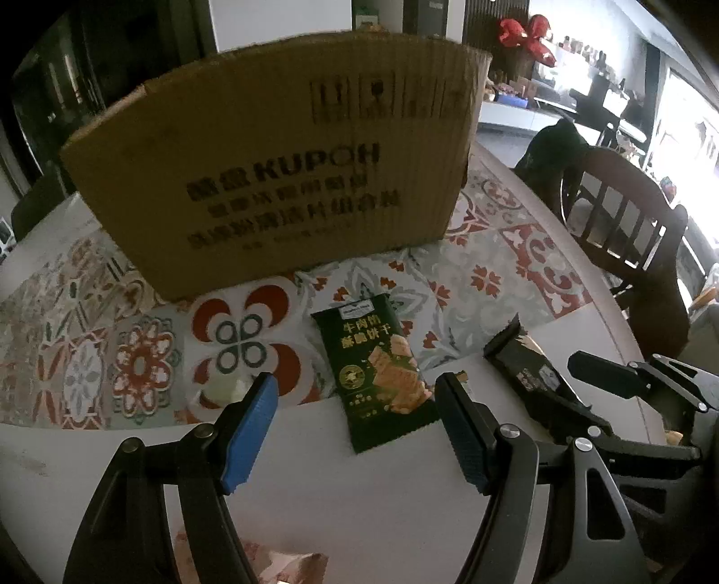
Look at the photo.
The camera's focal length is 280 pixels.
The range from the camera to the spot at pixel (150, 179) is 99 mm.
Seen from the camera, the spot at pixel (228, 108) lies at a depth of 86 mm.
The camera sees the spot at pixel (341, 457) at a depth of 135 mm.
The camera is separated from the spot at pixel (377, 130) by 116 mm.
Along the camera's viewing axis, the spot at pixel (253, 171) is 119 mm out.
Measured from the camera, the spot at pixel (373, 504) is 121 mm away.
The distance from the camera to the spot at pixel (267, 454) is 135 mm.
